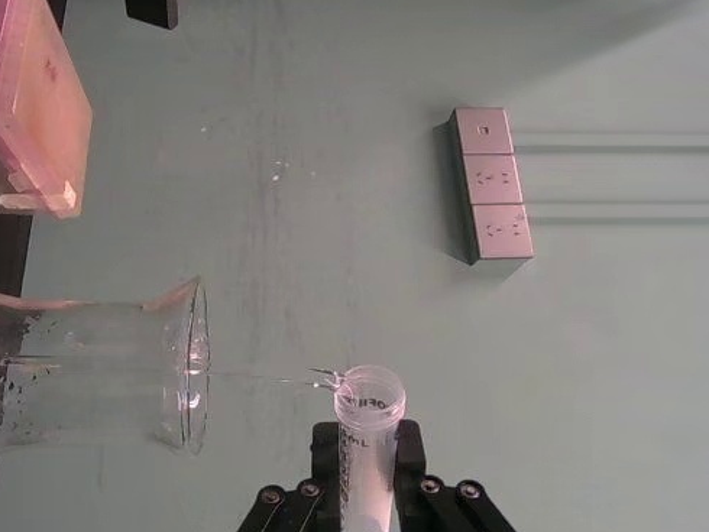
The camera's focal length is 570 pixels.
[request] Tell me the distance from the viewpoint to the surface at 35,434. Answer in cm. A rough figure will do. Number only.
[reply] 12
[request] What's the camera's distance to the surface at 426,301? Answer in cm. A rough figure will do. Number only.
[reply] 82
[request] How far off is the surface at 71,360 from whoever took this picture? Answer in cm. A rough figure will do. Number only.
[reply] 12
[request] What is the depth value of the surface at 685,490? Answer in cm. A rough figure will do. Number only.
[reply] 79
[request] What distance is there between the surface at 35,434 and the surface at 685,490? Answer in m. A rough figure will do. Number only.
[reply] 0.88
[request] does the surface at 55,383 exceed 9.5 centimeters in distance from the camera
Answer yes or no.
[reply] yes
